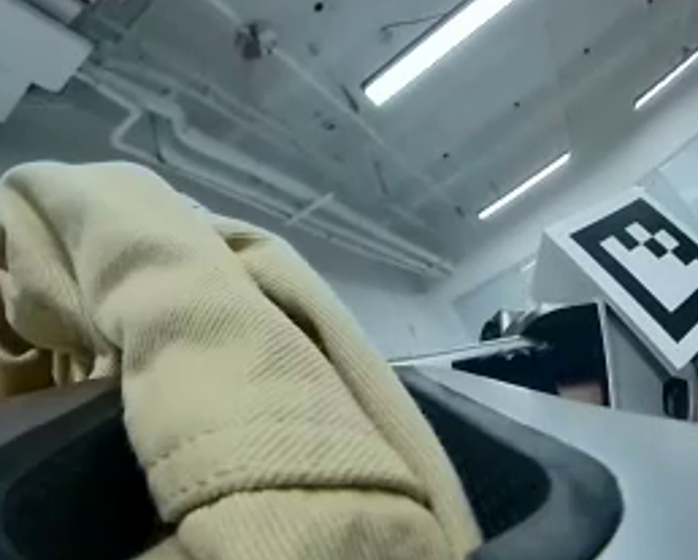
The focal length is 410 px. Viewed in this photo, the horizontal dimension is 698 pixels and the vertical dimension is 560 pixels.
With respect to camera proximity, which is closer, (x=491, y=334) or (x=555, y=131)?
(x=491, y=334)

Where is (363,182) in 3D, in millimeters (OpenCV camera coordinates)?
(166, -976, 4107)

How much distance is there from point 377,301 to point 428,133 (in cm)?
178.8

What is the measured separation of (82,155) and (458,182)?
4.44m

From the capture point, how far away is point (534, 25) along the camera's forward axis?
3.12 metres

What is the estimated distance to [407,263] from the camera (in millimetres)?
4471

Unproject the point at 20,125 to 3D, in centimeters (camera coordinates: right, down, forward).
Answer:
(-152.8, -65.4, 143.5)

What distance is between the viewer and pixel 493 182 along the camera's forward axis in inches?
208.98

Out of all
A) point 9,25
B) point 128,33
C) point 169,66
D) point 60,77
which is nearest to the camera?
point 9,25

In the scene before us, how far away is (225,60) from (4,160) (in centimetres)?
149.3

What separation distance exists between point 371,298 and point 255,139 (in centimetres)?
197.3

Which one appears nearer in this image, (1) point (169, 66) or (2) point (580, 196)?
(1) point (169, 66)

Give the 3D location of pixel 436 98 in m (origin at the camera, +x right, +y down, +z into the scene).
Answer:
(0.863, -1.637, 3.567)

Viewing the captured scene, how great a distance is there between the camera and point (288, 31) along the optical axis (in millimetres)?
2212

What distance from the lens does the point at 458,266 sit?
5643mm

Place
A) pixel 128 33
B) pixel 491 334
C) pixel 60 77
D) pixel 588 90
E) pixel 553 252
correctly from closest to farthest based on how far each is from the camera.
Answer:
pixel 553 252, pixel 491 334, pixel 60 77, pixel 128 33, pixel 588 90

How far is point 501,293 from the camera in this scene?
5314mm

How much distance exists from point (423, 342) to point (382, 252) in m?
1.33

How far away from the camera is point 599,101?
462.0cm

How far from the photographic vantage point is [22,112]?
1459 millimetres

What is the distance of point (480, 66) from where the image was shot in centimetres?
336.9

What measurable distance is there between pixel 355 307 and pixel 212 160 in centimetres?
212.0

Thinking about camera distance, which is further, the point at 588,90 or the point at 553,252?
the point at 588,90
